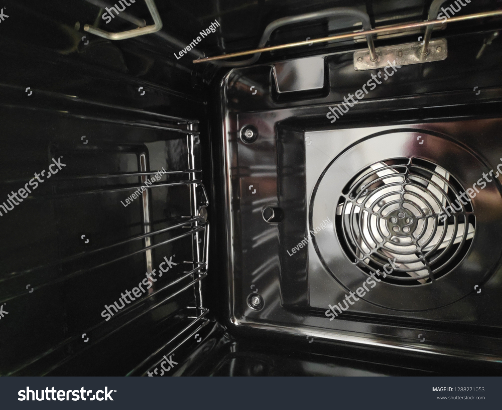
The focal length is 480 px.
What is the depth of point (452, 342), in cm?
46.2
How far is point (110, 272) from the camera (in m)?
0.435
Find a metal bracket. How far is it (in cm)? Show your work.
Location: (402, 55)
Edges: (354, 62), (447, 49)
Size in the image = sqrt((447 - 354)**2 + (62 - 49)**2) = 94 px
Real size ~ 9.0 cm
Distance = focal length * real size / size in the image = 480 * 9.0 / 94 = 46.0 cm
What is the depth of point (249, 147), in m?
0.538
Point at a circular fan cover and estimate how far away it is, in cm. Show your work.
Location: (405, 221)
Edges: (338, 205), (473, 236)
Size in the image = sqrt((473 - 338)**2 + (236 - 205)**2) = 139 px
Real size ~ 14.1 cm
Distance = focal length * real size / size in the image = 480 * 14.1 / 139 = 48.7 cm
